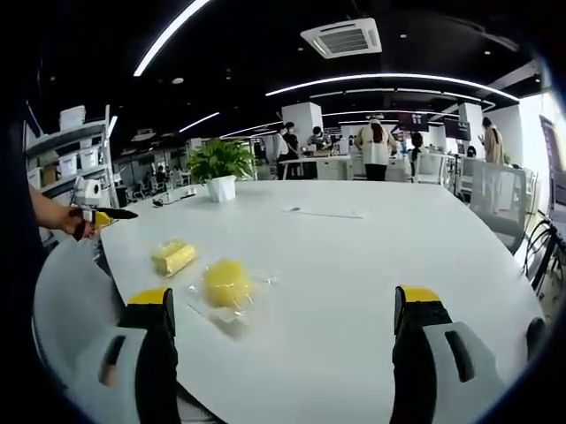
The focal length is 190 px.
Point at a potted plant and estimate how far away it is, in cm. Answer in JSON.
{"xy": [223, 161], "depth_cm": 84.5}
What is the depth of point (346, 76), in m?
2.993
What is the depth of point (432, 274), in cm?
23.5
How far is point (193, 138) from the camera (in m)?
5.781
